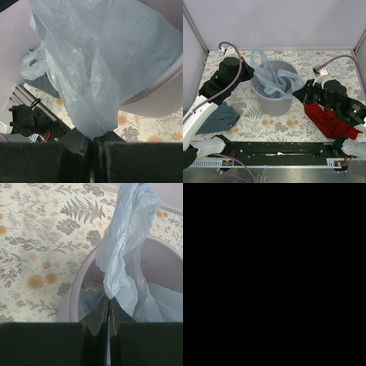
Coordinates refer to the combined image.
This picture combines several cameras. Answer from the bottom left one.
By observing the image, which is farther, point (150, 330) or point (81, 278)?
point (81, 278)

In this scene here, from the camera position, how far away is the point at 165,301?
0.775ft

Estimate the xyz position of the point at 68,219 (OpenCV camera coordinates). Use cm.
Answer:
(-7.0, -17.3, 52.7)

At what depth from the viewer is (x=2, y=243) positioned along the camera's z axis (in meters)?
0.445

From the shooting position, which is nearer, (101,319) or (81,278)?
(101,319)

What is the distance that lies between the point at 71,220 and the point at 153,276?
323 mm

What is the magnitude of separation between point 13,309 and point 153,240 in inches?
13.97

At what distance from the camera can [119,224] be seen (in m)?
0.140

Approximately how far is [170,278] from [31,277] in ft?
1.117

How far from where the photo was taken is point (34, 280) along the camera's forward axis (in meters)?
0.447

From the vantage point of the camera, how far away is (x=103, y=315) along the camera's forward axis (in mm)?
95

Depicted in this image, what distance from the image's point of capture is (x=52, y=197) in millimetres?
527

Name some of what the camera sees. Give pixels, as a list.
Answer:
- bag [125, 248]

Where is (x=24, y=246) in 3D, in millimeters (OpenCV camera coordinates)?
(-176, -76, 461)

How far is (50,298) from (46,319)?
54 mm

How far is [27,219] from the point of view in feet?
1.581

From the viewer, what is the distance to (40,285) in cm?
44.8

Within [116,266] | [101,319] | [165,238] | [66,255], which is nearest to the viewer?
[101,319]
